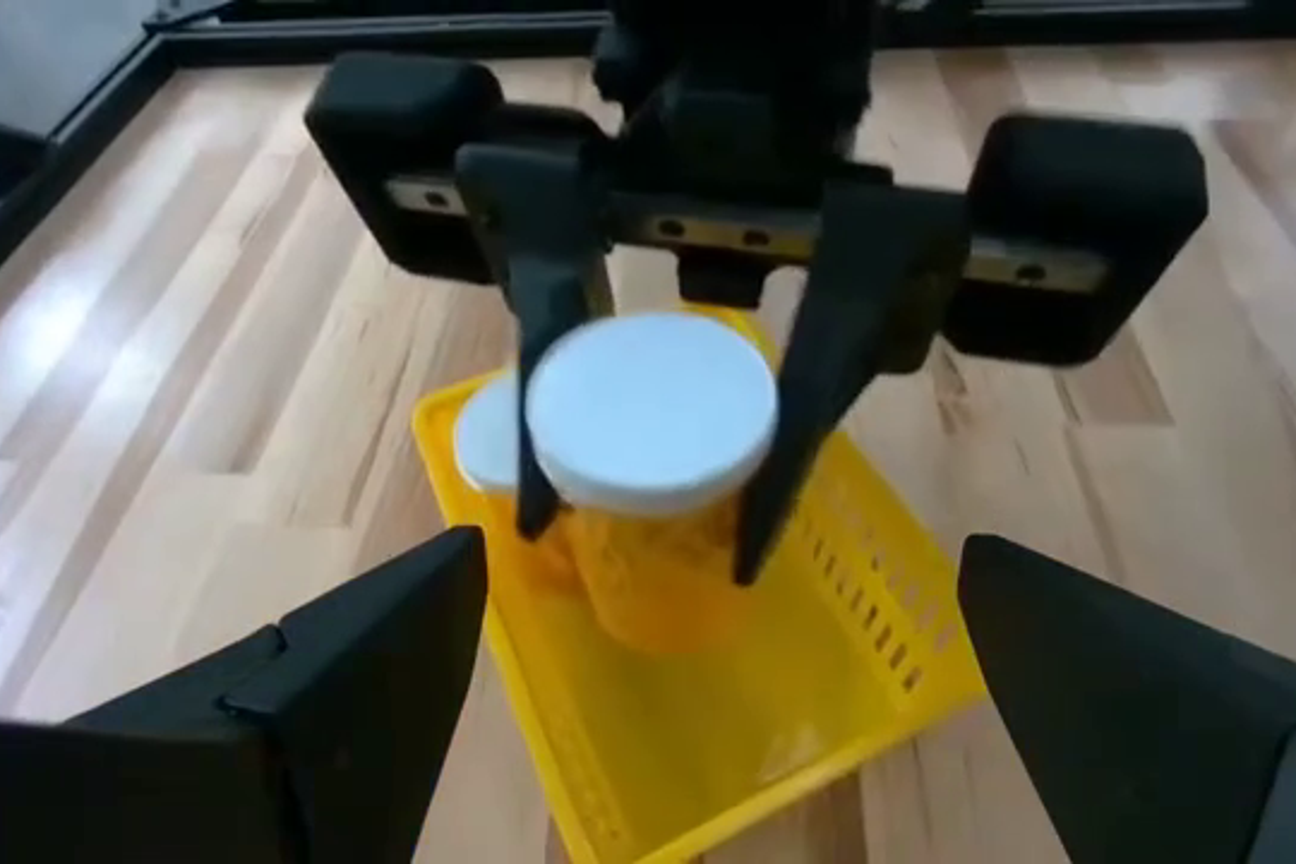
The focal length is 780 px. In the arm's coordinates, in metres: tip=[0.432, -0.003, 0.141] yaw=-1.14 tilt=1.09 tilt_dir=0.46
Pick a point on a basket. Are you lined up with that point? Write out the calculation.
Basket: pixel (855, 630)
Going straight down, the gripper lands at: (735, 852)
Offset right in the picture ≈ 0.041 m
Offset up in the picture ≈ 0.060 m
Picture right, in the arm's axes = (cos(yaw), sin(yaw)) = (cos(-1.14), sin(-1.14)) = (0.418, -0.909)
Picture up, in the arm's axes = (-sin(yaw), cos(yaw)) = (0.909, 0.418)
Move = offset right × picture right + offset up × picture up = 0.041 × (0.418, -0.909) + 0.060 × (0.909, 0.418) = (0.072, -0.012) m
Goal = tip + move = (0.432, -0.003) + (0.072, -0.012) = (0.504, -0.015) m
Length of the move = √(0.072² + (-0.012)²) = 0.073 m
Lined up (within 0.02 m)? 0.073 ≥ 0.02, so no
